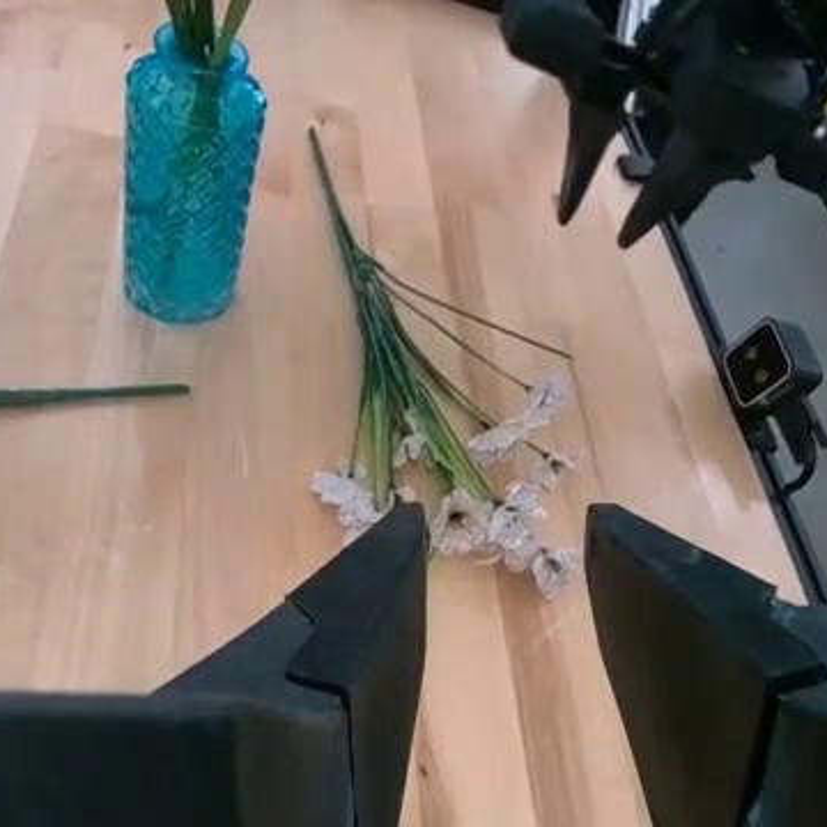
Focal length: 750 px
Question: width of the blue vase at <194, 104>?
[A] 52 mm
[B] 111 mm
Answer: [A]

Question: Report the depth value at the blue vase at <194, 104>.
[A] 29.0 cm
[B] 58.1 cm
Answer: [A]

